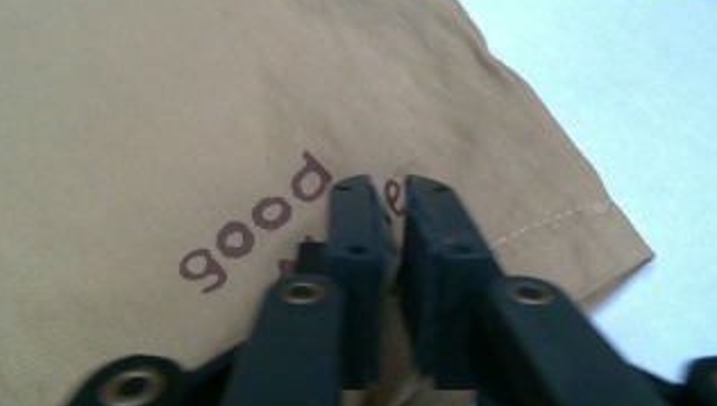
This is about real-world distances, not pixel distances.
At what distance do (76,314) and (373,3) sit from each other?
0.119 meters

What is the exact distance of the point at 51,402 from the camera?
9.4cm

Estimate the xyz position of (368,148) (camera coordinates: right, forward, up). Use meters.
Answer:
(0.003, 0.126, 0.014)

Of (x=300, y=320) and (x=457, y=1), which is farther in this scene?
(x=457, y=1)

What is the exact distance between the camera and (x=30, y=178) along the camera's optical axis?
12.3 cm

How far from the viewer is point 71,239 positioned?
4.45 inches

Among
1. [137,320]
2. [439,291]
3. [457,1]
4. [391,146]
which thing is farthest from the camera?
[457,1]

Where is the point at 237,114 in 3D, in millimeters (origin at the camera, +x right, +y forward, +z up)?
(-33, 134, 24)

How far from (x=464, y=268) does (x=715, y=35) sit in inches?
5.19

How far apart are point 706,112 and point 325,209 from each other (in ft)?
0.355

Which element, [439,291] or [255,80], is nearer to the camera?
[439,291]

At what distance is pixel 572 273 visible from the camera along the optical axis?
0.099 m

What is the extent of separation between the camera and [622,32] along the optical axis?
150mm

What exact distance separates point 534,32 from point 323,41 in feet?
0.209

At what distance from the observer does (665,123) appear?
133 millimetres

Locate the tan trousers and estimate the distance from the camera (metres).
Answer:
[153, 144], 0.129 metres

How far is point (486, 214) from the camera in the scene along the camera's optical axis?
0.362ft

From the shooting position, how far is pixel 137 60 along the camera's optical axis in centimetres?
14.7
